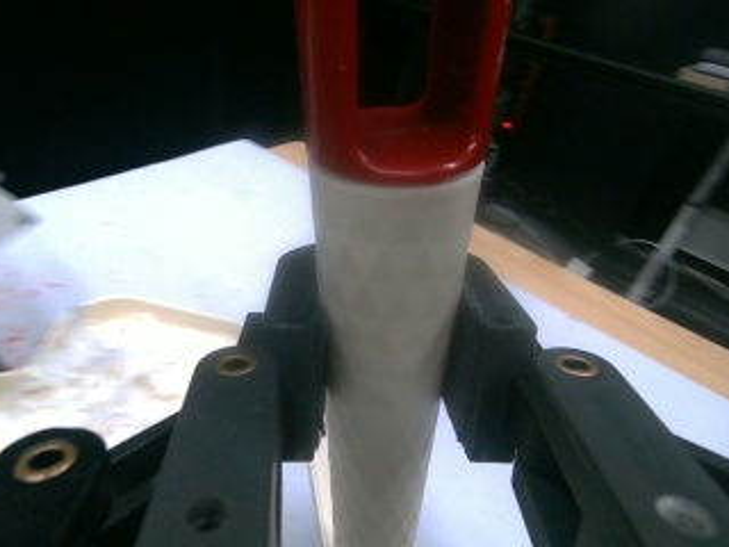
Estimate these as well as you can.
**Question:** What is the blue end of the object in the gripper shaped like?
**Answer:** That end is red, not blue; it's a loop with an opening.

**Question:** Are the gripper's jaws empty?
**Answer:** No, they're holding something.

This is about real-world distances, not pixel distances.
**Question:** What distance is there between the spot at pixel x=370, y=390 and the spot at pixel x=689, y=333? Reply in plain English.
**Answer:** Estimated: 18 inches.

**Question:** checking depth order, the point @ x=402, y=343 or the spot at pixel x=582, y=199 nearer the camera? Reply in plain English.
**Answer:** The point @ x=402, y=343 is the nearer one.

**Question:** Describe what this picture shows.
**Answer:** A black two-fingered gripper holds a white textured handle with a red looped end above a white-covered table, with a cream tray-like object to the left and a dark background.

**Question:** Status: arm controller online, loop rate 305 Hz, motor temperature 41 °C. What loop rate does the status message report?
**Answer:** The reported loop rate is 305 Hz.

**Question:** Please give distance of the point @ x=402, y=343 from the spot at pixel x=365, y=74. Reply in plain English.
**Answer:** I get 56 inches.

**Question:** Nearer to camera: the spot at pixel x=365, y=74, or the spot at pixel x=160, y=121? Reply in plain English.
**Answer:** The spot at pixel x=160, y=121 is closest.

